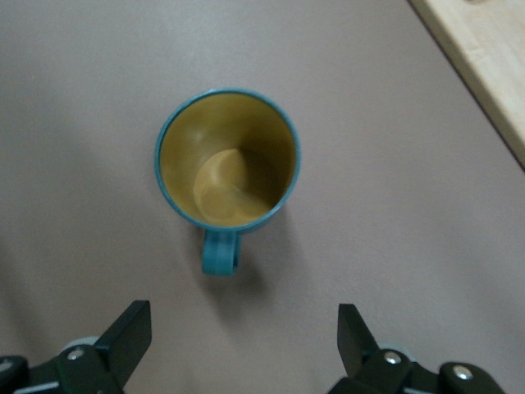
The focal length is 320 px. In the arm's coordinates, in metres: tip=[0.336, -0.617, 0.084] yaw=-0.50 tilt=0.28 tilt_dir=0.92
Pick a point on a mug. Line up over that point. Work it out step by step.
Mug: pixel (228, 152)
Where the gripper would land: (247, 299)
Error right in the image ≈ -0.016 m
Error up in the image ≈ 0.123 m
Image right, in the arm's axes = (cos(yaw), sin(yaw)) = (cos(-0.50), sin(-0.50)) = (0.878, -0.479)
Image up, in the arm's axes = (-sin(yaw), cos(yaw)) = (0.479, 0.878)
Move = error right * image right + error up * image up = -0.016 * (0.878, -0.479) + 0.123 * (0.479, 0.878) = (0.045, 0.116) m
Goal = tip + move = (0.336, -0.617) + (0.045, 0.116) = (0.381, -0.501) m
Length of the move = sqrt(0.045^2 + 0.116^2) = 0.124 m
Lined up before moving (within 0.02 m)? 0.124 >= 0.02, so no
